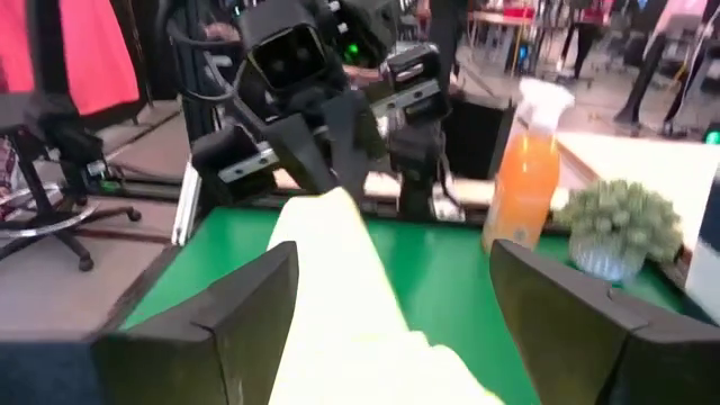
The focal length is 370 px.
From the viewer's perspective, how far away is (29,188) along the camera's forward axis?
1774 millimetres

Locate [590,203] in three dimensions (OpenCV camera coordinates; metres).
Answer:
(0.325, 0.004, 0.508)

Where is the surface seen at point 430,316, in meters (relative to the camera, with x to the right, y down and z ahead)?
(0.090, 0.145, 0.455)

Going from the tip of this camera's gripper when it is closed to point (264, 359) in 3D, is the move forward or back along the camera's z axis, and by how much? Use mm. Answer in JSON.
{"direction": "back", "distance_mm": 30}

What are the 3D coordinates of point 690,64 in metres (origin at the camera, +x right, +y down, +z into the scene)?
(3.108, -1.266, 3.389)

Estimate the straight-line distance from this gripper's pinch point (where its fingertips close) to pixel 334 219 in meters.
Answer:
0.091

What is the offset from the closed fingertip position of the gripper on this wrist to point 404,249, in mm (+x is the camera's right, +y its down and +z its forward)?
(62, 58, 464)

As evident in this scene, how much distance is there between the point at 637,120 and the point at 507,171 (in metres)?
4.267

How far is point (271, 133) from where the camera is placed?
0.236 meters

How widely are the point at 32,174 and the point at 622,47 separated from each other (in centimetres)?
569.6

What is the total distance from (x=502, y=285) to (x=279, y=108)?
0.665 ft

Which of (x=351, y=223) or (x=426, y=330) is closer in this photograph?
(x=351, y=223)

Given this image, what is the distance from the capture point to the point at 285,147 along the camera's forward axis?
0.769ft

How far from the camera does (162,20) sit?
499mm

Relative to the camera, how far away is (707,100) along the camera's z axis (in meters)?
3.444

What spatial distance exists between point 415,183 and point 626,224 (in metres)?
0.294

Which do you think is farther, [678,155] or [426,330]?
[678,155]

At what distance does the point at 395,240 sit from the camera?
593 mm

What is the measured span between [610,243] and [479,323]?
20.9cm

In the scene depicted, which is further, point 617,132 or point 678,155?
point 617,132

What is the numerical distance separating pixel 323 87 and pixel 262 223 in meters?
0.405

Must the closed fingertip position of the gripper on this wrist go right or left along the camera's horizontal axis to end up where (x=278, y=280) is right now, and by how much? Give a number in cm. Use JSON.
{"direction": "left", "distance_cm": 2.9}

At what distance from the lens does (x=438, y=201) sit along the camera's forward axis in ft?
2.134

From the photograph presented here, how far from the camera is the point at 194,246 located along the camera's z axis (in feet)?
1.808

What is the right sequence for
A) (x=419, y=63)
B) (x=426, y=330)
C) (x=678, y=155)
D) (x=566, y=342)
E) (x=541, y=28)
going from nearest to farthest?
(x=566, y=342), (x=419, y=63), (x=426, y=330), (x=678, y=155), (x=541, y=28)

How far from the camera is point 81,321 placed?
1400mm

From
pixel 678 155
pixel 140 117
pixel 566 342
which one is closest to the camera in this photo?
pixel 566 342
